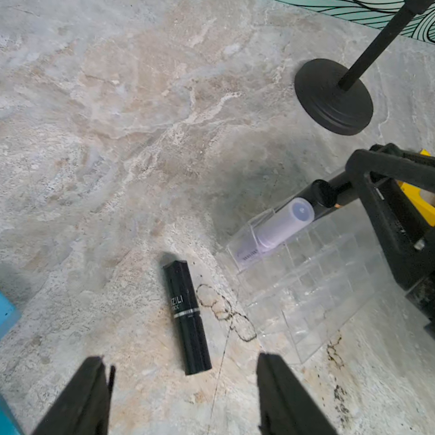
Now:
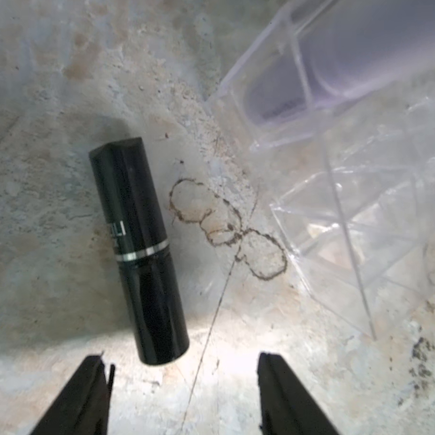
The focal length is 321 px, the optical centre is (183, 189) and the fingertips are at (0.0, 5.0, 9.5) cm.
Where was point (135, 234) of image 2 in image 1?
[185, 302]
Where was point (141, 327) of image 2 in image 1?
[188, 353]
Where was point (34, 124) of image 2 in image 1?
[135, 254]
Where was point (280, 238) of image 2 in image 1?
[251, 318]
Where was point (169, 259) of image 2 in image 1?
[200, 318]
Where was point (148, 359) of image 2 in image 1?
[192, 372]
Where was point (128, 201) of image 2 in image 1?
[181, 285]
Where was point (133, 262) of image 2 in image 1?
[184, 316]
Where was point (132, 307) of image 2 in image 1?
[181, 343]
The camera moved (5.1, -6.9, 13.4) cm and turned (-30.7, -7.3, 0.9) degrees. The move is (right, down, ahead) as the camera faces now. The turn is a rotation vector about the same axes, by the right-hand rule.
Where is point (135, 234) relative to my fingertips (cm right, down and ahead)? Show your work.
Match in image 1: (185, 302)
Lens distortion: small, but non-square pixels can throw off triangulation
Estimated depth ~ 11.1 cm
Right of the camera = (x - centre x) * depth / focal length = (135 - 183) * 11.1 / 321 = -1.7 cm
Down from the camera = (y - centre y) * depth / focal length = (234 - 189) * 11.1 / 321 = 1.6 cm
From the fingertips = (right, down, depth) - fingertips = (-1.7, 1.6, 11.1) - (0.0, 5.0, 9.5) = (-1.7, -3.4, 1.6) cm
Is that point where the fingertips would close? no
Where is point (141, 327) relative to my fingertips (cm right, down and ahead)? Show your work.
Match in image 1: (188, 353)
Lens distortion: small
Corrected for the turn = (188, 353) rotated by (30.7, 7.3, -0.9) degrees = (228, 169)
Parallax in y = 169 - 327 = -158 px
Pixels from centre = 169 - 189 = -20 px
Depth = (focal length * move down - pixels from centre * move ahead) / parallax = (321 * (-6.9) - (-20) * 13.4) / (-158) = (-2214.9 - (-268)) / (-158) = -1946.9 / (-158) = 12.3 cm
Right of the camera ~ -1.6 cm
Down from the camera ~ 5.0 cm
From the fingertips = (right, down, depth) - fingertips = (-1.6, 5.0, 12.3) - (0.0, 5.0, 9.5) = (-1.6, 0.0, 2.8) cm
Is that point where the fingertips would close? no
